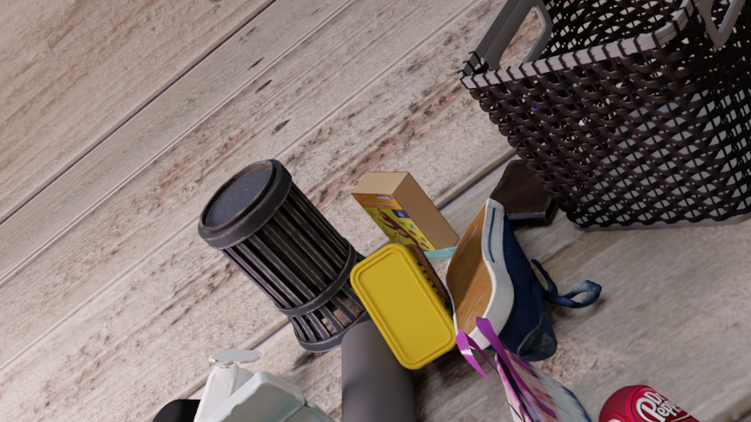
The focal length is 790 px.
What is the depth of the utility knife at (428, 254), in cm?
98.0
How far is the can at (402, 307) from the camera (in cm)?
88.9
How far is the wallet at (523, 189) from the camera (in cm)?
101.9
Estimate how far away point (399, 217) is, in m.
1.033
